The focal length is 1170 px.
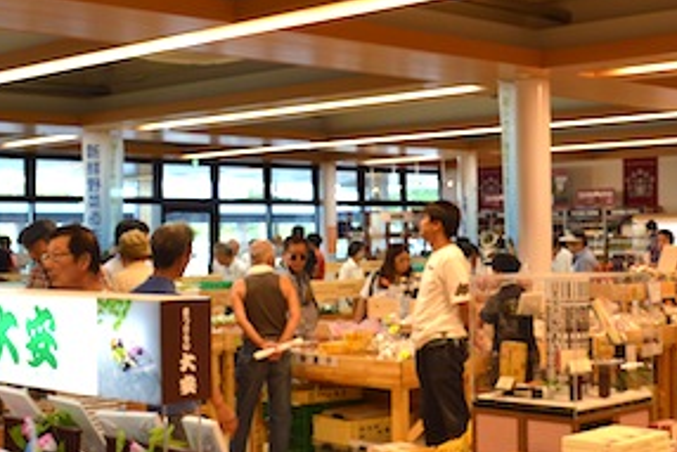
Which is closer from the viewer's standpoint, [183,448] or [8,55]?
[183,448]

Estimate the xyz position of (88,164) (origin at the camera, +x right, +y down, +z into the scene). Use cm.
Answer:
(-319, -80, 1568)

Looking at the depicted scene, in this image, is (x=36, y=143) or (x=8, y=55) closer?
(x=8, y=55)

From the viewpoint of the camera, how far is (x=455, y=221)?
7025 millimetres

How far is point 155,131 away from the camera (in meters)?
16.1

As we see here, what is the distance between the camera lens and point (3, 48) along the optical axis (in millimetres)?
10520

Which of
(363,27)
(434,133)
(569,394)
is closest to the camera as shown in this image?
(569,394)

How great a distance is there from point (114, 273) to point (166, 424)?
12.6 ft

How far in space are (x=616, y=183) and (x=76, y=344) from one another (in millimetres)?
19848

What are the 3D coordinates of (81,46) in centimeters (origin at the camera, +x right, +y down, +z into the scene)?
(-201, -143, 958)

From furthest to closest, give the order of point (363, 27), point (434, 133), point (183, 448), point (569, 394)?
point (434, 133), point (363, 27), point (569, 394), point (183, 448)

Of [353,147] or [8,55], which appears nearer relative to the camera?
[8,55]

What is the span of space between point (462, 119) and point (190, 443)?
12528 mm

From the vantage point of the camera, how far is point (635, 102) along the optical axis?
37.0 feet

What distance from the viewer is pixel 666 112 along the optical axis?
514 inches

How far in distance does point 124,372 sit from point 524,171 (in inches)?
284

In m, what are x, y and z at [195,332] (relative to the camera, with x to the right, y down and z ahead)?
(-0.36, 0.27, 3.04)

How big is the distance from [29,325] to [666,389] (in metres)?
7.92

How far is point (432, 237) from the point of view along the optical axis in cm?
709

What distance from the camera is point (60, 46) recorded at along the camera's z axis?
9.46 metres

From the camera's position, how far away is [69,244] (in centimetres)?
557

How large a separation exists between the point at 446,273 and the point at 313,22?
1916mm

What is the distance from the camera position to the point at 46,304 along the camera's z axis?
133 inches
